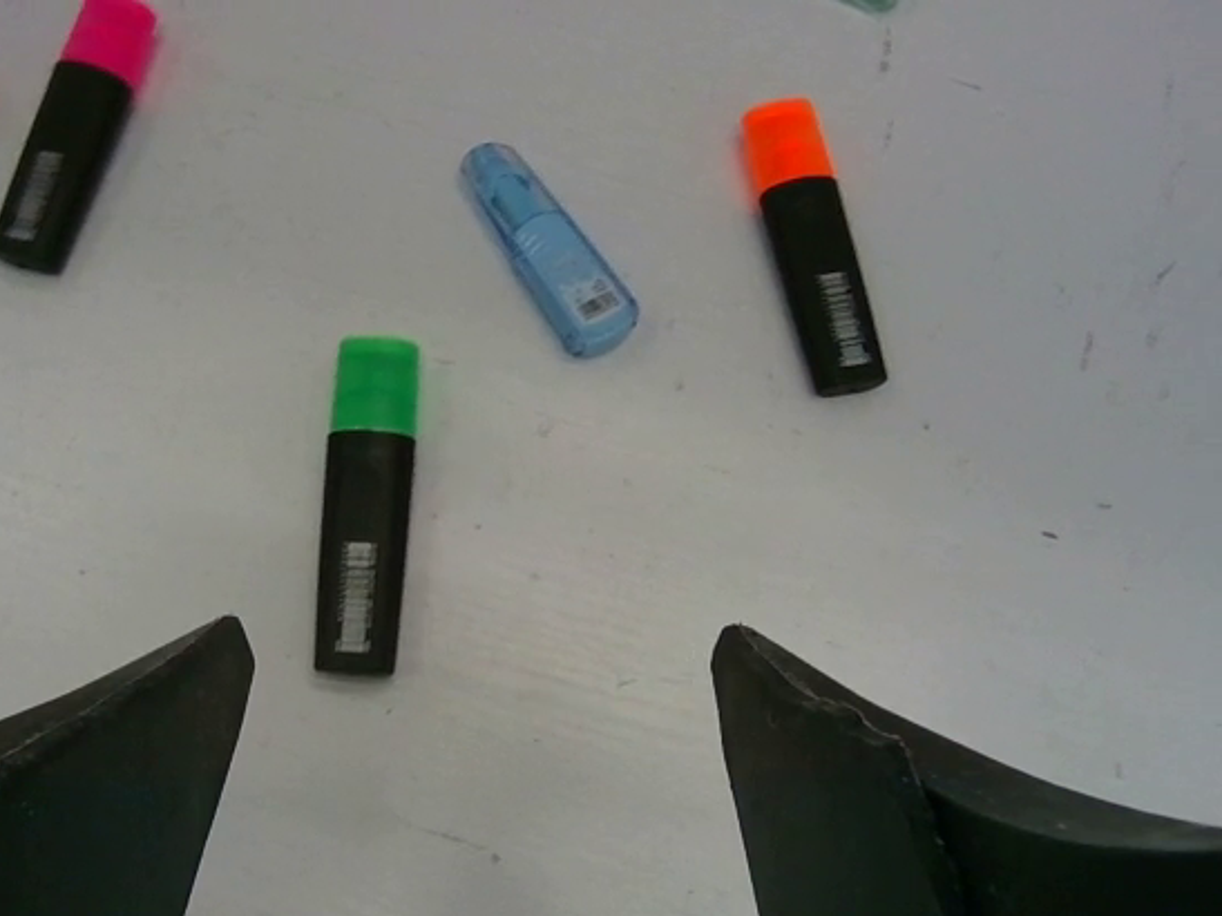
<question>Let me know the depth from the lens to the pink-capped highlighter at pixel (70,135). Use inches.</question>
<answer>Estimated at 11.5 inches.</answer>
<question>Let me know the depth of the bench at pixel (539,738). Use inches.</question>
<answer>Estimated at 10.2 inches.</answer>
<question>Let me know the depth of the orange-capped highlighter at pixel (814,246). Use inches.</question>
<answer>Estimated at 11.2 inches.</answer>
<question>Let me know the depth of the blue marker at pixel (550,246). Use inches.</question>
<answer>Estimated at 11.2 inches.</answer>
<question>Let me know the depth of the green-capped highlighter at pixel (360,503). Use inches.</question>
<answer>Estimated at 10.3 inches.</answer>
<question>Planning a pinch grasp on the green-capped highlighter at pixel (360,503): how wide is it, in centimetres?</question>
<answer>2.6 centimetres</answer>
